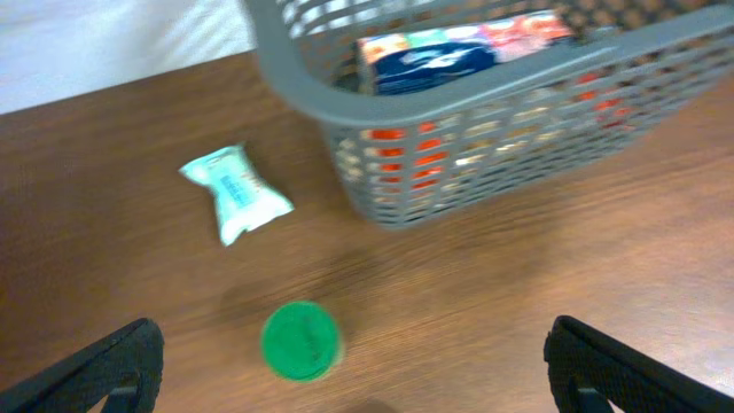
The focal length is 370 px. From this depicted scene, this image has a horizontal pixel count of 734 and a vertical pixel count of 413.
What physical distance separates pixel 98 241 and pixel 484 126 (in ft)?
1.580

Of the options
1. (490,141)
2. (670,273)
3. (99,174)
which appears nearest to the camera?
(490,141)

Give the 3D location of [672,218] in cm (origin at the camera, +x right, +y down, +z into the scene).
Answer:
(36.4, 1.4, 44.0)

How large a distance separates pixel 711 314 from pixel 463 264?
26.1 centimetres

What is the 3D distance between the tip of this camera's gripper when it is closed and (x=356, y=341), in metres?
0.322

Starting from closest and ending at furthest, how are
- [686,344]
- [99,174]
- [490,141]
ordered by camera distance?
[490,141] < [686,344] < [99,174]

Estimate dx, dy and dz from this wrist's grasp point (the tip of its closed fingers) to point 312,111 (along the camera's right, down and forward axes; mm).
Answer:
(-26, -80, 87)

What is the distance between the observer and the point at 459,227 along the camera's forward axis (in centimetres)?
44.9

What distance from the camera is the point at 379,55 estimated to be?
440mm

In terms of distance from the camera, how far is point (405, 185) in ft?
0.991

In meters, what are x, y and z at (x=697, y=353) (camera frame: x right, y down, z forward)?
(0.336, 0.149, 0.375)

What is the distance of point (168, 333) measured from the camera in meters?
0.412

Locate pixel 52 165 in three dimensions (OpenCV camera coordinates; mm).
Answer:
(-447, -58, 522)

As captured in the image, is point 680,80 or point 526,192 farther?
point 526,192

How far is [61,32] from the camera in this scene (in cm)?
49.6

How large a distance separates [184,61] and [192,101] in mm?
80

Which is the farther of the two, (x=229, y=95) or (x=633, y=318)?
(x=229, y=95)

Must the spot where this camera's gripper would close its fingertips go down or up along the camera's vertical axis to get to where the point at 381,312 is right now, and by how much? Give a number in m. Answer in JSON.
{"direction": "down", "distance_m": 0.082}

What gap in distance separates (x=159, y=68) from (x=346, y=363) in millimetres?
527

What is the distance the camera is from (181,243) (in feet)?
1.506

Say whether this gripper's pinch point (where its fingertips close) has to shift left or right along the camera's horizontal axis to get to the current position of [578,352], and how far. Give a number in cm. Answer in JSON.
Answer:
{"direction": "right", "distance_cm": 4.8}

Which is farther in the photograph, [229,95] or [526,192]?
[229,95]

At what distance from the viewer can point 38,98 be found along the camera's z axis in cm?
56.5

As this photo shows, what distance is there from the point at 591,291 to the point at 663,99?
0.208 metres

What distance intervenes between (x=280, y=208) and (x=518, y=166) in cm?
27.3

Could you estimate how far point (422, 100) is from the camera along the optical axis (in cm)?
18.2

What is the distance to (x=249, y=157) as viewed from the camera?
1.675 ft
